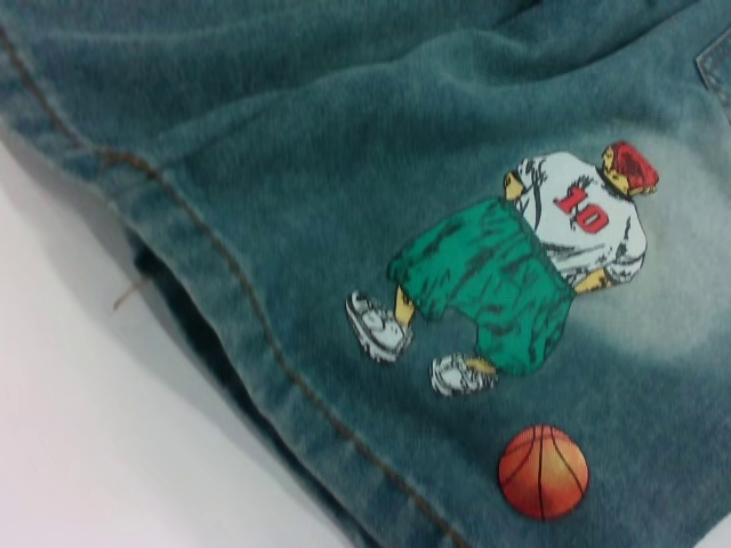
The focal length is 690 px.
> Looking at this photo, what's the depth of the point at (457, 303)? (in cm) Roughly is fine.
approximately 22 cm
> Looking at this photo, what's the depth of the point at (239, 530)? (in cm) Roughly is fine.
approximately 18 cm
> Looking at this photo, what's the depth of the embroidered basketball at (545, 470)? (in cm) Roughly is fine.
approximately 21 cm
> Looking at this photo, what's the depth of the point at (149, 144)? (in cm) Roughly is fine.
approximately 19 cm
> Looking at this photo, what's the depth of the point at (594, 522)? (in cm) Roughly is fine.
approximately 21 cm
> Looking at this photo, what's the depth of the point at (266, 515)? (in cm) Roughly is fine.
approximately 18 cm
